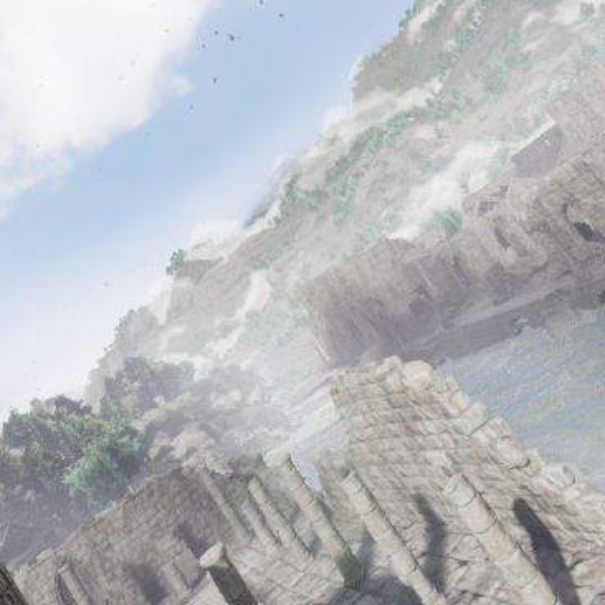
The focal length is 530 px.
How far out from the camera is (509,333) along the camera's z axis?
144 ft

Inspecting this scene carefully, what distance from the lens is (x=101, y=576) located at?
23.6 meters

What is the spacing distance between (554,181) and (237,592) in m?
39.0

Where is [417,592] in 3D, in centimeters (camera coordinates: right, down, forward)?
(243, 643, 1234)

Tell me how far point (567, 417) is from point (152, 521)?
20081 mm

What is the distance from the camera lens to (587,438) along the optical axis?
23.4 metres

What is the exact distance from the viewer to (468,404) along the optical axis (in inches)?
506

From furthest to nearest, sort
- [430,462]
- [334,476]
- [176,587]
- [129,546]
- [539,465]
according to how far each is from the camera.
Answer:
[129,546] > [176,587] > [334,476] > [430,462] > [539,465]

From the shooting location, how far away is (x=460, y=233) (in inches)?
2581

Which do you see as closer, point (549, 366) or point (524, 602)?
point (524, 602)

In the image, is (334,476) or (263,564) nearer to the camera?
(334,476)

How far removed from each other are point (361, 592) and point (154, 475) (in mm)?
14288

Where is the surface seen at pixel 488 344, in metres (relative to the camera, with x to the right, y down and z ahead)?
(14.52, 3.38, 44.99)

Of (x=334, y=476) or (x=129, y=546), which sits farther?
(x=129, y=546)

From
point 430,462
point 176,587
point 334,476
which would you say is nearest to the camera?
point 430,462

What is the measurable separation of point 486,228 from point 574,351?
118ft

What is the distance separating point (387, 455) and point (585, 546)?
17.6 feet

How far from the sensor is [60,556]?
76.2 ft

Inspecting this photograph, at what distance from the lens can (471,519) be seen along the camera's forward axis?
931 centimetres

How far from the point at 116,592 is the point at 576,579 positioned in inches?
800

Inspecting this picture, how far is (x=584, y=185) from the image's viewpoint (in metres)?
39.7

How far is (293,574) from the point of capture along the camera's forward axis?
18542mm

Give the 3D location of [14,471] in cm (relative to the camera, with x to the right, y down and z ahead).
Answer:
(-4315, 2532, 7437)
